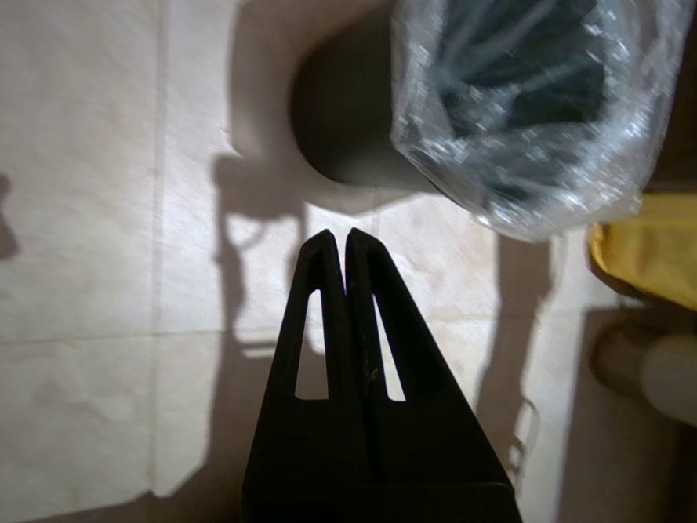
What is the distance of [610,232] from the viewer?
94.4 cm

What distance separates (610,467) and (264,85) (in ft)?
3.373

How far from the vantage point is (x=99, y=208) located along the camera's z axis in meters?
0.550

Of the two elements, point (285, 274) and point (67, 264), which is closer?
point (67, 264)

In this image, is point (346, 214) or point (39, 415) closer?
point (39, 415)

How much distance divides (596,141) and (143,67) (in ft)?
1.556

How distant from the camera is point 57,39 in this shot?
20.08 inches

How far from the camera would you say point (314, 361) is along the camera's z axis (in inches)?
27.95

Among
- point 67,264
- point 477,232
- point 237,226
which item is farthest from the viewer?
point 477,232

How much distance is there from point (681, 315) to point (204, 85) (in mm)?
1088

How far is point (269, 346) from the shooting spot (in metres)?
0.676

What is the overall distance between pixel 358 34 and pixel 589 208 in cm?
27.3

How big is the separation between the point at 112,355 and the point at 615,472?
1.046 metres

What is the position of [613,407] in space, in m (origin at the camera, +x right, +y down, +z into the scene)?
(0.529, 0.295, 1.081)

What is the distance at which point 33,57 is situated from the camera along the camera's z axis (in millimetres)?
501

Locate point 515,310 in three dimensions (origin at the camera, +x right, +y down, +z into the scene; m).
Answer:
(0.280, 0.085, 0.904)

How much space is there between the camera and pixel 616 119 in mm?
493

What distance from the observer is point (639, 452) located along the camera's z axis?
45.21 inches

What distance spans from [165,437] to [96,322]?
173 mm

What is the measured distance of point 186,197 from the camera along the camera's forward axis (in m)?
0.599

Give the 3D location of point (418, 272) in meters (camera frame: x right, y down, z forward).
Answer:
(0.101, 0.016, 0.788)

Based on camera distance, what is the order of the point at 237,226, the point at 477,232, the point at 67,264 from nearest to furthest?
the point at 67,264 → the point at 237,226 → the point at 477,232

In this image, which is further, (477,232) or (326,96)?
(477,232)
